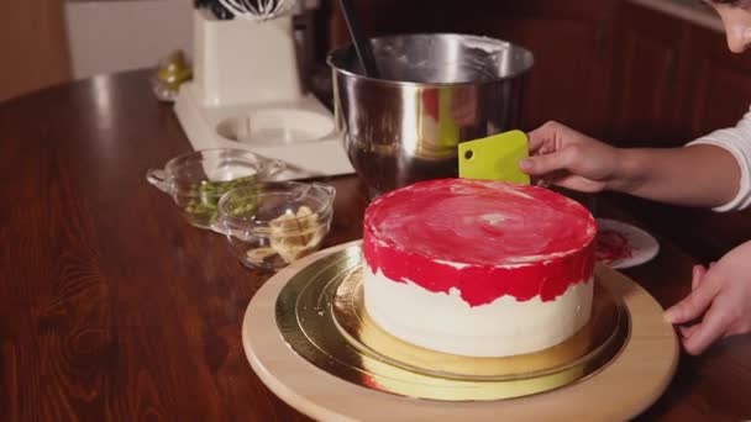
What distance is the stainless steel mixing bowl at (425, 103) from the camera at? Give it in m. Round it. Just the number.
=> 1.4
which one is more distant the green plastic scraper at (494, 158) or the glass bowl at (210, 179)
=> glass bowl
0.9 m: is the white plate at (624, 244) farther than that from the camera?
=> Yes.
Which is the more distant of the gold cake drum at (418, 369) and point (243, 236)?
=> point (243, 236)
